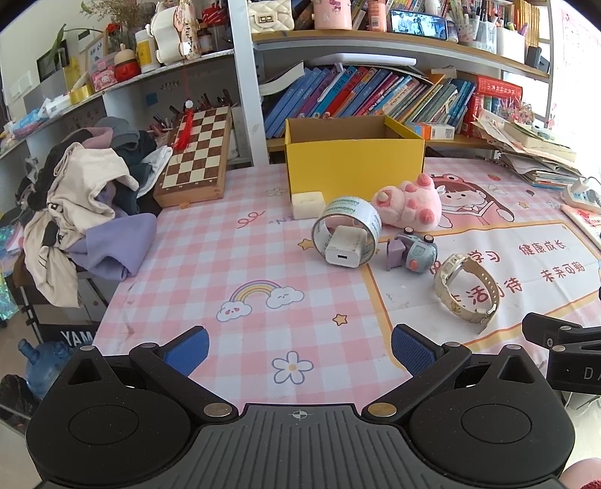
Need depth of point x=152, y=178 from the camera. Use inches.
About 20.5 inches.

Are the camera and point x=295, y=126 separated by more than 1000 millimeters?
No.

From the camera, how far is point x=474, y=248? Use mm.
That's 366 millimeters.

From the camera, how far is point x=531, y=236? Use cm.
37.8 centimeters from the camera.

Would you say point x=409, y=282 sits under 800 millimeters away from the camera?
Yes.

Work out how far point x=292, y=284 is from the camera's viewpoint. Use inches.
Around 13.6 inches.

